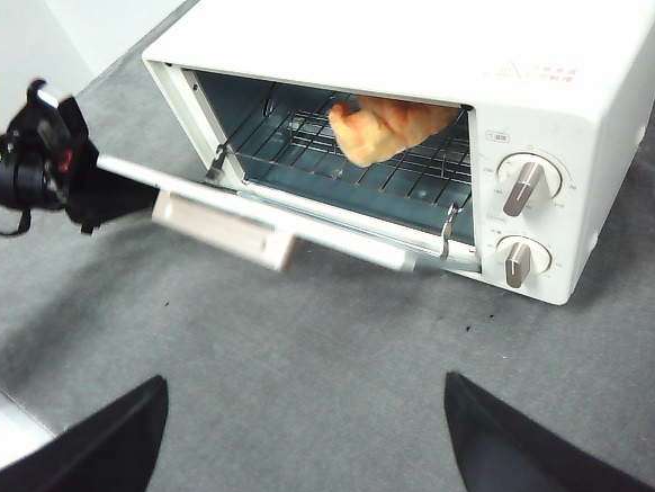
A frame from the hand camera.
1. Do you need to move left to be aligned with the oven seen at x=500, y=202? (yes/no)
no
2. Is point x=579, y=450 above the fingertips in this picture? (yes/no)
No.
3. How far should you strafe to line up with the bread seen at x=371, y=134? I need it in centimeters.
4.7 centimeters to the right.
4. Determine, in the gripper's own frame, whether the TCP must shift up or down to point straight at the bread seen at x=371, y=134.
Move up.
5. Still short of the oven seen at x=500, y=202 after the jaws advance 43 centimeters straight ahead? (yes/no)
no
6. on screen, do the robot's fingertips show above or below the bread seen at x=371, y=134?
The robot's fingertips appear below the bread seen at x=371, y=134 in the photo.
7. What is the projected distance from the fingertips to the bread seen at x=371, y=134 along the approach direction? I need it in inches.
10.5 inches from the fingertips.
